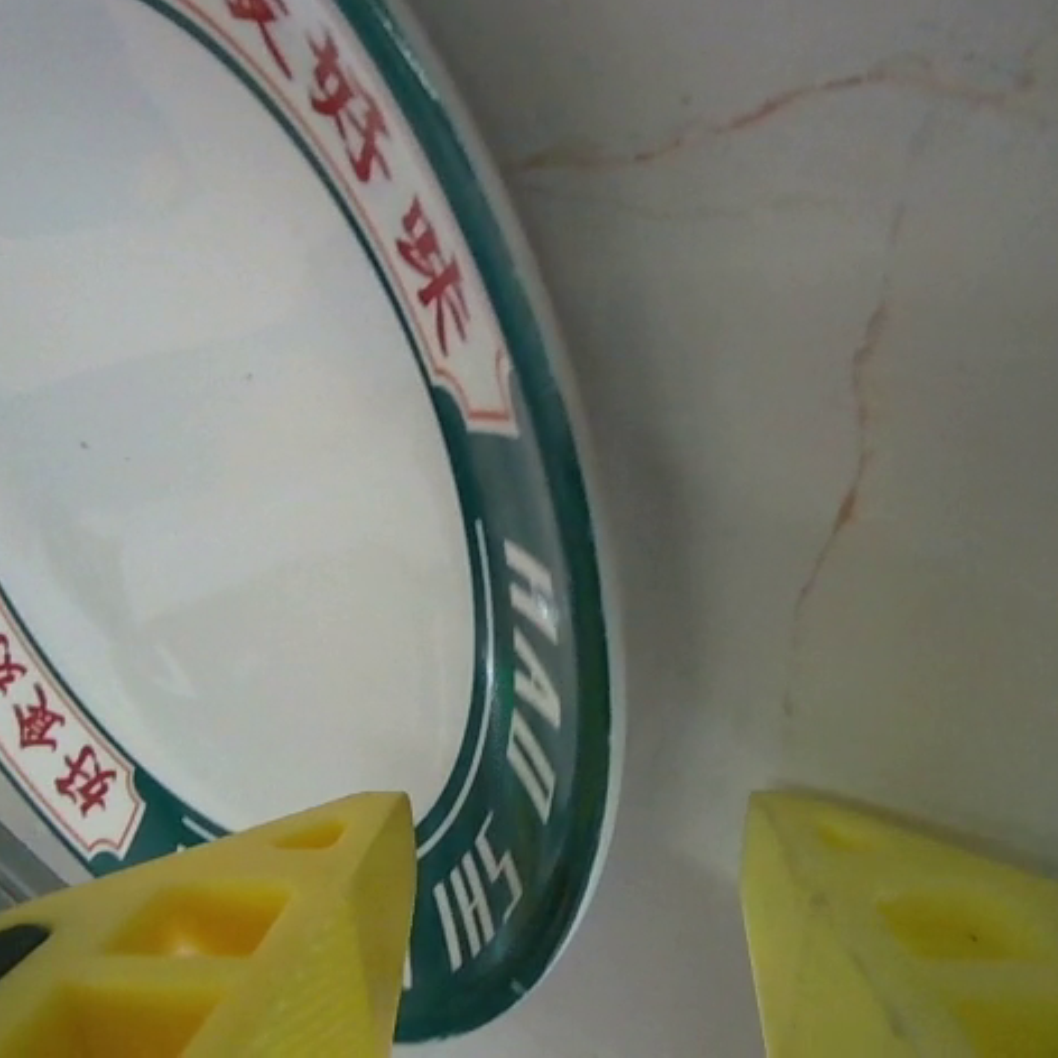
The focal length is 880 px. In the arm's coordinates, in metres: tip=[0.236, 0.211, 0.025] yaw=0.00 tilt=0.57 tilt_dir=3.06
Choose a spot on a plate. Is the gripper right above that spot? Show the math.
Plate: at (225, 525)
Going straight down, the gripper lands at: (579, 834)
Offset right in the picture ≈ -0.066 m
Offset up in the picture ≈ 0.017 m
Picture right, in the arm's axes = (cos(yaw), sin(yaw)) = (cos(0.00), sin(0.00)) = (1.000, 0.000)
Picture up, in the arm's axes = (-sin(yaw), cos(yaw)) = (0.000, 1.000)
Move = offset right × picture right + offset up × picture up = -0.066 × (1.000, 0.000) + 0.017 × (0.000, 1.000) = (-0.066, 0.017) m
New position = tip + move = (0.236, 0.211) + (-0.066, 0.017) = (0.170, 0.228) m
Distance to move = √((-0.066)² + 0.017²) = 0.068 m
Lined up (within 0.02 m)? 0.068 ≥ 0.02, so no
